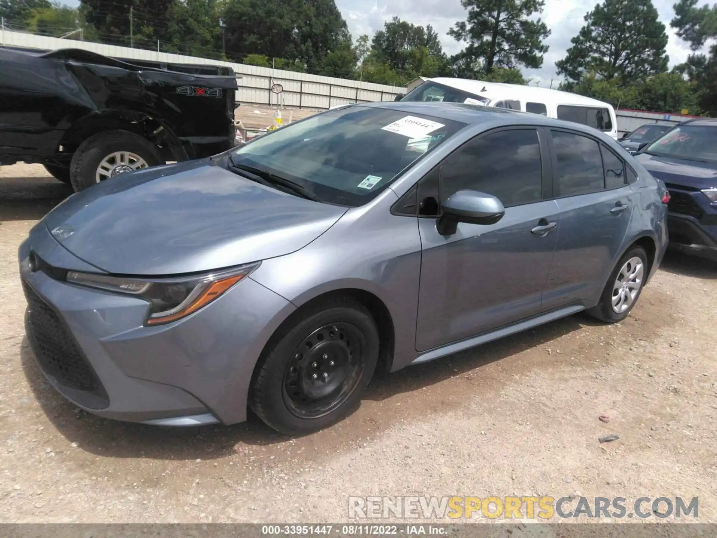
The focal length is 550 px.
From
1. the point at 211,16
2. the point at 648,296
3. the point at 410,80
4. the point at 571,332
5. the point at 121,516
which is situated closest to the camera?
the point at 121,516

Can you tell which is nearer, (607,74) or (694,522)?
(694,522)

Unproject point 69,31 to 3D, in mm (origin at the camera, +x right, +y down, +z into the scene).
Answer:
(-17940, -14739, 34406)

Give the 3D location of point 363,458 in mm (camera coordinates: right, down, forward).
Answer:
(23, 950, 2771)

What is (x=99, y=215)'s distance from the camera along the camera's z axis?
9.18ft

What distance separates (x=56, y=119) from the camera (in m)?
5.35

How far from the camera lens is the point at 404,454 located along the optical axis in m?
2.84

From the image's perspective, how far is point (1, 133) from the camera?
16.9 feet

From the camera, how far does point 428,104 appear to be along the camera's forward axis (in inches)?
156

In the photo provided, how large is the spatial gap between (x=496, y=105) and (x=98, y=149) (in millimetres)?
6073

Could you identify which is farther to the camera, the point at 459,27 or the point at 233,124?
the point at 459,27

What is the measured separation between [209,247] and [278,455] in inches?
42.3

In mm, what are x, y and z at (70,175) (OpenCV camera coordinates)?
(-2937, -952, 5641)

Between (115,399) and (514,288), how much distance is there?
7.89 ft

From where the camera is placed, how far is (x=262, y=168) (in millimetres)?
3400

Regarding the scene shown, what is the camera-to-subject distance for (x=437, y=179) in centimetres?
311

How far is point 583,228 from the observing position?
3.93 metres

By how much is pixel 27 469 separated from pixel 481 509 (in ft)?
6.71

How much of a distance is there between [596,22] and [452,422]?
246 feet

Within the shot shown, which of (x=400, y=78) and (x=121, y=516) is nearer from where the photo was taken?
(x=121, y=516)

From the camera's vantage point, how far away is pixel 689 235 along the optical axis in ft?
21.3

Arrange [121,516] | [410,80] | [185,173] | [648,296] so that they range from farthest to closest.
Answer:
[410,80] > [648,296] > [185,173] > [121,516]

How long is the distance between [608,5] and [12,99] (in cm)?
7455
